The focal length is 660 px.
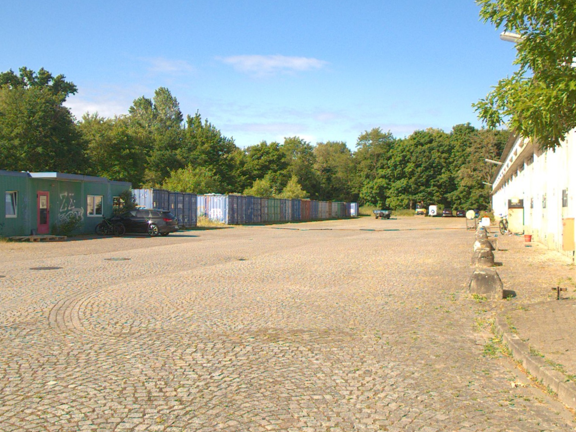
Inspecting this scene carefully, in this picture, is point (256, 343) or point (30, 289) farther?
point (30, 289)

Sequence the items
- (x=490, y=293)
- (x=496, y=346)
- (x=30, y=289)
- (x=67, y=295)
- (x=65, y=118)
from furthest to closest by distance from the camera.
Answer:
(x=65, y=118)
(x=30, y=289)
(x=67, y=295)
(x=490, y=293)
(x=496, y=346)

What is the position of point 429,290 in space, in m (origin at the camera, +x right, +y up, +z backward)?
(2.47, -1.24, -11.64)

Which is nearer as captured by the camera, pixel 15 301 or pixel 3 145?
pixel 15 301

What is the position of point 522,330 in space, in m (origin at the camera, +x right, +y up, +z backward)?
(2.70, -1.25, -7.71)

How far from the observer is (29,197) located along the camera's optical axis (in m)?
31.3

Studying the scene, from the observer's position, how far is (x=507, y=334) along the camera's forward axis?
767 centimetres

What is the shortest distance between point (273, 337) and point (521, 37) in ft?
13.4

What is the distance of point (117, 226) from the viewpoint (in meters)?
35.1

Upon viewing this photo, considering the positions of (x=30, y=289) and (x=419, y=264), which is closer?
(x=30, y=289)

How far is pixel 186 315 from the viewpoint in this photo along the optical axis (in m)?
9.57

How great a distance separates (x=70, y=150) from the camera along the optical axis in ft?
219

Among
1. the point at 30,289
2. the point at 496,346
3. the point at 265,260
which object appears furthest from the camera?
the point at 265,260

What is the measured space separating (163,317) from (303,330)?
225 cm

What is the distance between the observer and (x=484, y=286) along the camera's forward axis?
10.6 meters

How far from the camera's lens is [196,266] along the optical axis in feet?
60.8

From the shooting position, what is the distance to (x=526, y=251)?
21163 millimetres

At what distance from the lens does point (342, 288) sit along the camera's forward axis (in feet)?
39.8

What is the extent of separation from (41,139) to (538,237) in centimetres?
5330

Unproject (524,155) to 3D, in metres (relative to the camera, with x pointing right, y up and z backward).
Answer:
(11.83, 2.87, -33.44)

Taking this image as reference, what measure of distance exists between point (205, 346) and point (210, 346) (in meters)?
0.07

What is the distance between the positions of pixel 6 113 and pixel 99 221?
3619cm

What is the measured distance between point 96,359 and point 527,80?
235 inches
